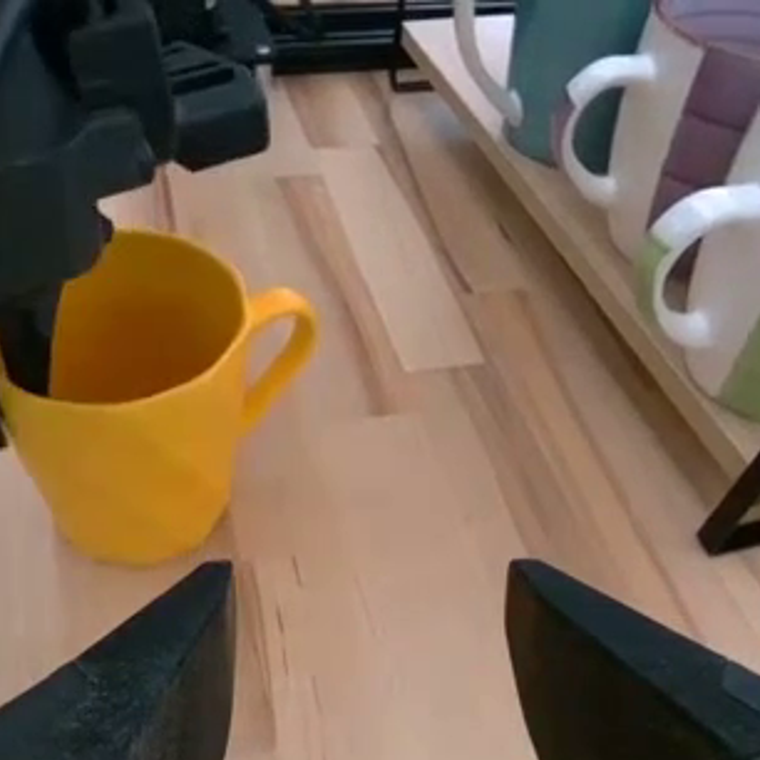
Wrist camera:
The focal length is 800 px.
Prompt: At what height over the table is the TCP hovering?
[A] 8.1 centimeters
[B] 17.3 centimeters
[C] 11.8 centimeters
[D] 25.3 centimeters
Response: B

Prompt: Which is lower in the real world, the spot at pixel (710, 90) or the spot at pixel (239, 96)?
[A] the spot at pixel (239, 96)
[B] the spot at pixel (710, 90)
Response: B

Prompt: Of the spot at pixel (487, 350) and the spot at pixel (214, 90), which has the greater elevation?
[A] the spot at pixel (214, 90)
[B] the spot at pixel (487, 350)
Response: A

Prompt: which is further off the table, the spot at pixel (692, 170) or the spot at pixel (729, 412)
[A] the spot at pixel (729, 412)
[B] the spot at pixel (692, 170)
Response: B

